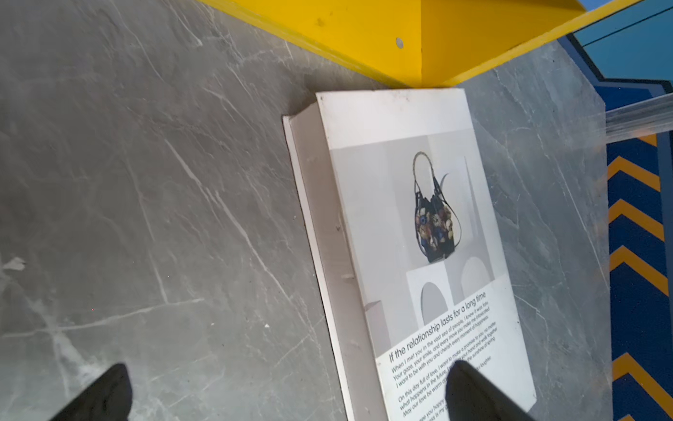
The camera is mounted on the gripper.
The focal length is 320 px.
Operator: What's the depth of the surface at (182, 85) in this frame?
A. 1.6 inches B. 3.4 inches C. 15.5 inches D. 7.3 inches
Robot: D. 7.3 inches
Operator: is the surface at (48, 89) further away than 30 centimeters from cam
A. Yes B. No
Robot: B. No
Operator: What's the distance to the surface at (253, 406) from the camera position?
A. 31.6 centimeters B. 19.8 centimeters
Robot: B. 19.8 centimeters
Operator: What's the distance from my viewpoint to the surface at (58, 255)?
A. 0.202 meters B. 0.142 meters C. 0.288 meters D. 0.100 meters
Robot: B. 0.142 meters
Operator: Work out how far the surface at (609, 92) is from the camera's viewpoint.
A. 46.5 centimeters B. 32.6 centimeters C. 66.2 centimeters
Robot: C. 66.2 centimeters
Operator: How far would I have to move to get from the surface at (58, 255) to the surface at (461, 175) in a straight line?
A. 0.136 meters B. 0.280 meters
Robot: B. 0.280 meters
